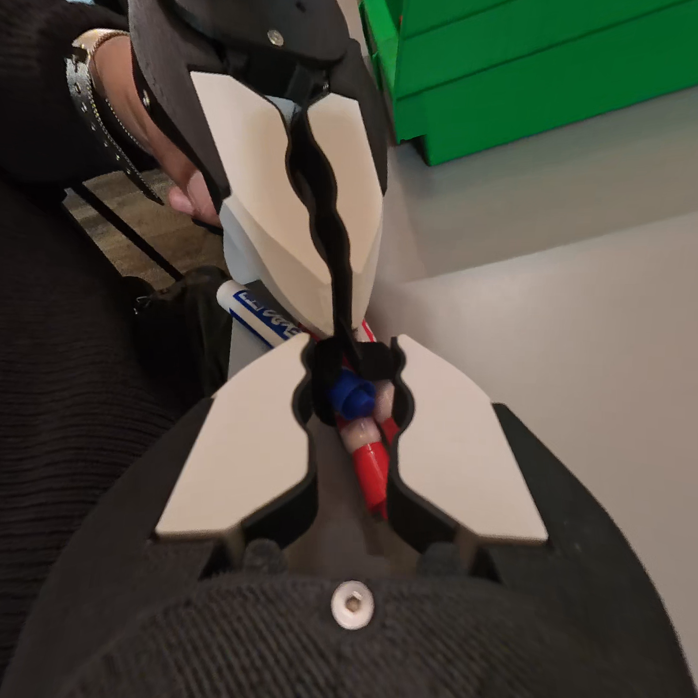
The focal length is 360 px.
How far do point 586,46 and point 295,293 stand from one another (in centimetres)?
20.2

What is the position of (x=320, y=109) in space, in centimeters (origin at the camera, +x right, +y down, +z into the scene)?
(-1.0, -9.0, 13.7)

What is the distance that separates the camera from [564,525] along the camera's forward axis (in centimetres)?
6.4

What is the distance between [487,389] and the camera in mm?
163

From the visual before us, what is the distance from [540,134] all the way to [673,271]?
122 millimetres

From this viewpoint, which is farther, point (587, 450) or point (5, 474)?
point (5, 474)

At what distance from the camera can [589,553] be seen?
6.0 cm

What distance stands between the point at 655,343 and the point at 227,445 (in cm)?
17.9

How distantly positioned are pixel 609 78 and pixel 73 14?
0.297 m

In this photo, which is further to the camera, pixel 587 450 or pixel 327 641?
pixel 587 450

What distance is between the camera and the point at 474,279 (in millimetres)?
192

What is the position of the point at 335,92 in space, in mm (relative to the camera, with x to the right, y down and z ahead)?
(-5, -100, 143)

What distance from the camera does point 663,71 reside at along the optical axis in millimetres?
199

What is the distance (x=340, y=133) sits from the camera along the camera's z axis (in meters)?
0.139

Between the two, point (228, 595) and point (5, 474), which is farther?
point (5, 474)

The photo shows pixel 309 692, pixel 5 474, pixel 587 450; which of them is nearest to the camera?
pixel 309 692

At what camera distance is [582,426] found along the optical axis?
0.146 metres

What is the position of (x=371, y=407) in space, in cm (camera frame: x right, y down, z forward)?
(0.9, 2.3, 13.9)

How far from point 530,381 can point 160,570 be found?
15.4 centimetres

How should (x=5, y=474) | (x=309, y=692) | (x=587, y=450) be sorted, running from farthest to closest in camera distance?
1. (x=5, y=474)
2. (x=587, y=450)
3. (x=309, y=692)

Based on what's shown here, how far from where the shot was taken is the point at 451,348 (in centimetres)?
17.8

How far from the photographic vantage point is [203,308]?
0.321 m

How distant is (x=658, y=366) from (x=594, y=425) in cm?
3.8
